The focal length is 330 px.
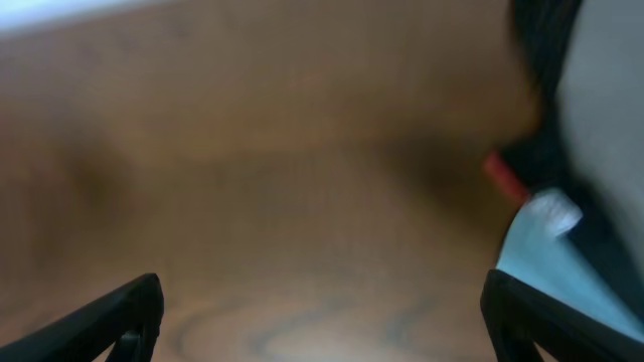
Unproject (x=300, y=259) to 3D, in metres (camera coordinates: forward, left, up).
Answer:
(0.366, 0.021, -0.090)

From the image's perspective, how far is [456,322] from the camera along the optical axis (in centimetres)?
30.7

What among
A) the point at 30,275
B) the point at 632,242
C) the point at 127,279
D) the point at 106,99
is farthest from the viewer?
the point at 106,99

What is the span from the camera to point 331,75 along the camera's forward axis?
1.491ft

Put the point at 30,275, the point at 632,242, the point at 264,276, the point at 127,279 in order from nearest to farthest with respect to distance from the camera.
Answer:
the point at 632,242 < the point at 264,276 < the point at 127,279 < the point at 30,275

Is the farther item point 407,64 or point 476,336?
point 407,64

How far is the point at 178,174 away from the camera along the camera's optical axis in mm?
452

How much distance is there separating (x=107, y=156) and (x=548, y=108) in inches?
23.42

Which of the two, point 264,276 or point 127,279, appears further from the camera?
point 127,279

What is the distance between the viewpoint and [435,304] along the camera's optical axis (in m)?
0.32

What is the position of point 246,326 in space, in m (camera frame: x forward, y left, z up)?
(0.352, 0.079, -0.159)

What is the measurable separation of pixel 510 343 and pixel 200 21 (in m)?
0.64

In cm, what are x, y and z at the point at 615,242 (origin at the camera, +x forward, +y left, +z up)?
(28.2, -25.8, -5.5)

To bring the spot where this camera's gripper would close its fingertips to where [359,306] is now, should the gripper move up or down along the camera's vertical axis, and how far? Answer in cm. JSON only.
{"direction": "down", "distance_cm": 9.5}

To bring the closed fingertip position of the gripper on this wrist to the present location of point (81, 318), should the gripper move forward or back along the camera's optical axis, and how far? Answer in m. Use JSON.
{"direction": "back", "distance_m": 0.027}

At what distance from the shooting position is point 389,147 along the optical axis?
393 millimetres

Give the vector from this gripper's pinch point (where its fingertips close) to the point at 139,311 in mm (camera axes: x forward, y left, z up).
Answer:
(-11, 46, 1)

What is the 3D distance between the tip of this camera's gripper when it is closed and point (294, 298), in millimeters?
275

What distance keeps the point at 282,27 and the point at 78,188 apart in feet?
1.30

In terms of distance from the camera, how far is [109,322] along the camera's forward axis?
0.07 metres

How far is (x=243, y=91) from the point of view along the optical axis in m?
0.48

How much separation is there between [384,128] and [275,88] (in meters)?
0.17

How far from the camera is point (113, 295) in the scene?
0.08 metres

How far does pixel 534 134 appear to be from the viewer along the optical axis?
35.3cm

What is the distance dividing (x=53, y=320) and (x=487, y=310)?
51.9cm

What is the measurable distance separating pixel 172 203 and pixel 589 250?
463 millimetres

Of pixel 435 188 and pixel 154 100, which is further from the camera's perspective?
pixel 154 100
